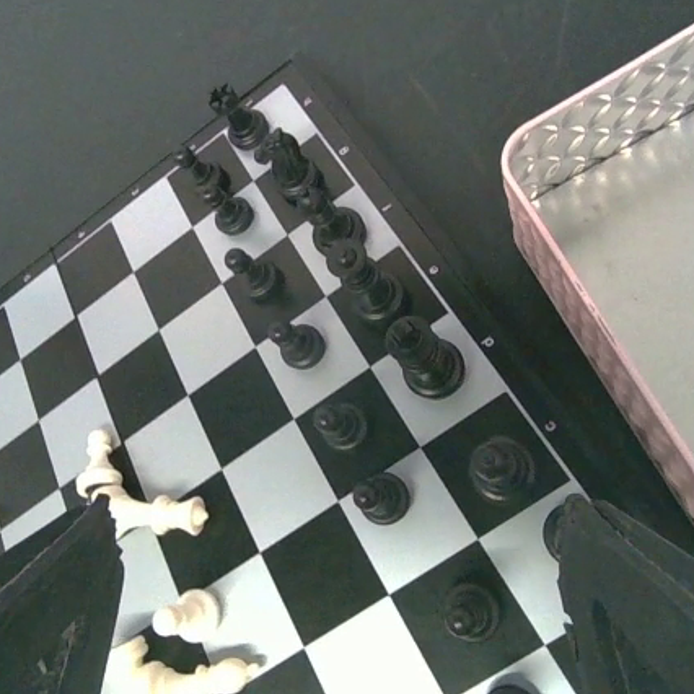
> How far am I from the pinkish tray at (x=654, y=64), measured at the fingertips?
Roughly 0.164 m.
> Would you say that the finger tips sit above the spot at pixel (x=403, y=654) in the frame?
Yes.
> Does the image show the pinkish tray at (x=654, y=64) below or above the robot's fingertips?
Above.
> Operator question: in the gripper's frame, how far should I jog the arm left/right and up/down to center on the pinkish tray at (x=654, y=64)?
Right by 0.090 m / up by 0.058 m.
